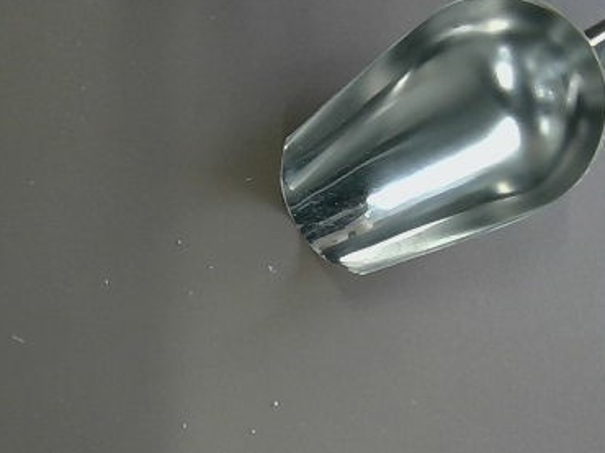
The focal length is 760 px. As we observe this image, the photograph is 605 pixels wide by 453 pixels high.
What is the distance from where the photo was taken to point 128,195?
0.36 m

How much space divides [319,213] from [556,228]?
0.12m

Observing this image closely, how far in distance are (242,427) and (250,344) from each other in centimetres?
3.9

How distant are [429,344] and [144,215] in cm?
14.8

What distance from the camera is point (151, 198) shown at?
0.36 metres

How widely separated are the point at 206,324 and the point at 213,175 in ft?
0.23

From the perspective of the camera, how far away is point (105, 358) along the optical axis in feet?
1.16

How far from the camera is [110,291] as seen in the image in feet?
1.16

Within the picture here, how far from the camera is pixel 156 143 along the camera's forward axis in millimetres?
359

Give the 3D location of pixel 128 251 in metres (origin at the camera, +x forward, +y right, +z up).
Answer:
(0.355, -0.081, -0.012)

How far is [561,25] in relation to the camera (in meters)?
0.32

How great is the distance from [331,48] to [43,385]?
207 mm

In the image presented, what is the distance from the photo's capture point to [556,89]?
335mm

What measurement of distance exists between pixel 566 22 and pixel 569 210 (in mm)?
93

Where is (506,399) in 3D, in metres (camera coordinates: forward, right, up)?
(0.359, 0.098, -0.084)

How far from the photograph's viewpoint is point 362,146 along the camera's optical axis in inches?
13.44

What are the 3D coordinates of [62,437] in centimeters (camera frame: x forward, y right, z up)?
(35.0, -11.0, -9.7)

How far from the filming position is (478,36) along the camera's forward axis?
1.097 ft
